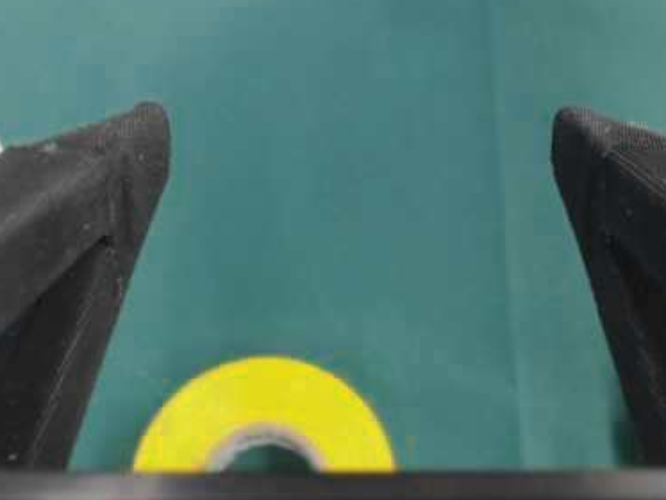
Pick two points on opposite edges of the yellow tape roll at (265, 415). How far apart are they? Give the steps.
Real size ≈ 6.5 cm
Edges: (154, 414), (375, 414)
Apparent size = 375 - 154 = 221 px
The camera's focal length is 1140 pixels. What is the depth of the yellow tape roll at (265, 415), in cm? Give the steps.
Distance = focal length · real size / apparent size = 1140 · 6.5 / 221 = 33.5 cm
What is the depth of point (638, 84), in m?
0.410
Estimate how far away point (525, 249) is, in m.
0.379
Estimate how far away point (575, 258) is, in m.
0.378
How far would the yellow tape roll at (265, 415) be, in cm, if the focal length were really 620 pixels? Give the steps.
Distance = focal length · real size / apparent size = 620 · 6.5 / 221 = 18.2 cm
